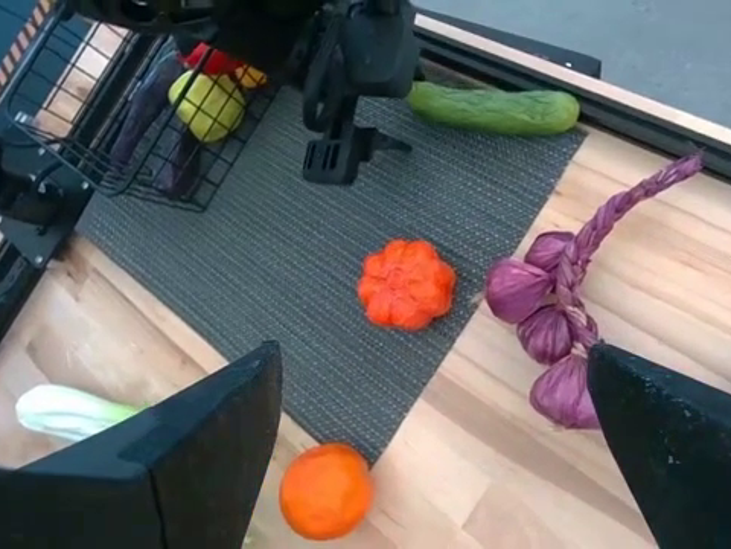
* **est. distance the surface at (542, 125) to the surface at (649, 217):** 11.4 cm.
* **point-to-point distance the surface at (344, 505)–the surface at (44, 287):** 49.1 cm.
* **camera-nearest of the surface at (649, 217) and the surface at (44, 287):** The surface at (649, 217).
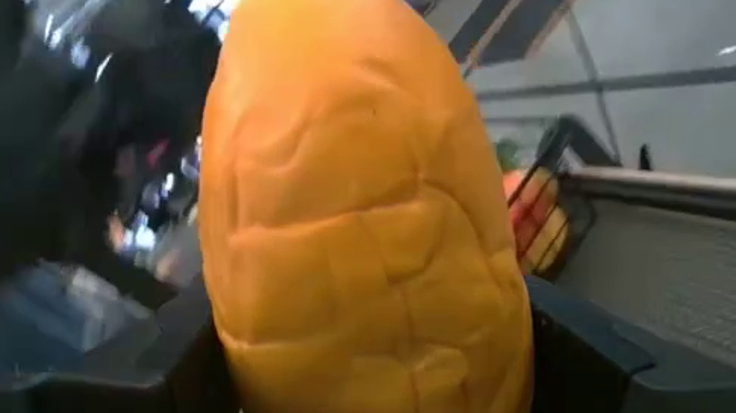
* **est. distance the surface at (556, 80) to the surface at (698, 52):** 58.7 cm.
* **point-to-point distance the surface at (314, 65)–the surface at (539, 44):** 283.8 cm.
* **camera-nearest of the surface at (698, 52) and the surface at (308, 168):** The surface at (308, 168).
